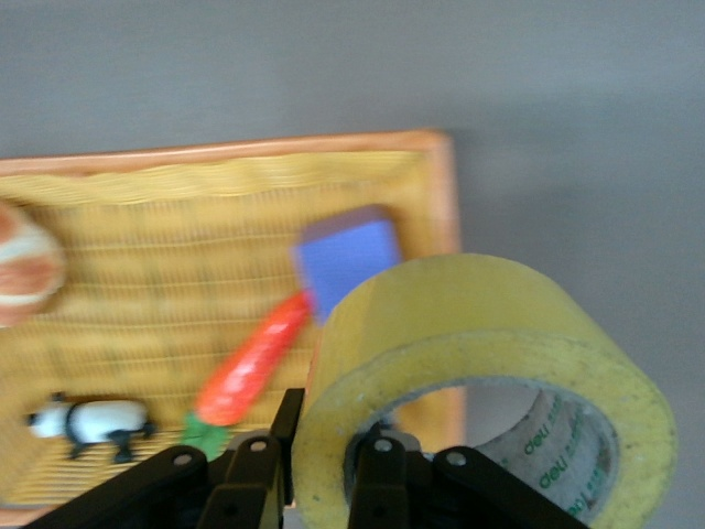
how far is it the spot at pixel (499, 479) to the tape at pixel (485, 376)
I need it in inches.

1.0 inches

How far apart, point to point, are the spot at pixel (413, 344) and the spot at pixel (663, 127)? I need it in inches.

13.0 inches

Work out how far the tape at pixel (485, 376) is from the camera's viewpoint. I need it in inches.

4.2 inches

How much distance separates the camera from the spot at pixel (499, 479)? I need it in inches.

4.0 inches

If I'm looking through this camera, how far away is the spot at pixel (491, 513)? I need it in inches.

3.7 inches

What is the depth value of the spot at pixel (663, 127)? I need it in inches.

12.6 inches

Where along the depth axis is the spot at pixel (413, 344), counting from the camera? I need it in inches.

4.2 inches

